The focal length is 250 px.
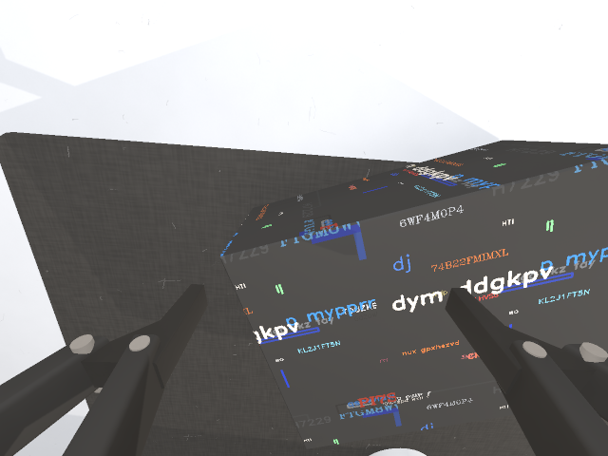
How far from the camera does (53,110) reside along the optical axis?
154 mm

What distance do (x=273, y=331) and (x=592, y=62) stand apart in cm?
23.6

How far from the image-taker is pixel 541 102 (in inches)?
5.98

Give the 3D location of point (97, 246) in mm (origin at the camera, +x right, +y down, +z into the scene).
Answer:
(-157, 14, 188)

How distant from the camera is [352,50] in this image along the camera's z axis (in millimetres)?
143

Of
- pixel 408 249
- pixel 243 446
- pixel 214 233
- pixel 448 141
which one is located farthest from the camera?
pixel 243 446

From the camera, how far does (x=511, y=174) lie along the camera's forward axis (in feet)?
0.335

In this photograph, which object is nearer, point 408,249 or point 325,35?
point 408,249

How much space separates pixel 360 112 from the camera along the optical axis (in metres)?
0.154

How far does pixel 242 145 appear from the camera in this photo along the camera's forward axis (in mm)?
162

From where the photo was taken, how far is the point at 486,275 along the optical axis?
0.109 m

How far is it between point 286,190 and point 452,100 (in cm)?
11.8

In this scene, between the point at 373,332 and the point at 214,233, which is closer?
the point at 373,332

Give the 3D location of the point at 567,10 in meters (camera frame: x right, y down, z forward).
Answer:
(0.145, -0.119, 0.136)

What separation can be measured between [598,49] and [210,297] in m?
0.301

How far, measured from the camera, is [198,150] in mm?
162

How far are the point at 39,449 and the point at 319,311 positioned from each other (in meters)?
0.409
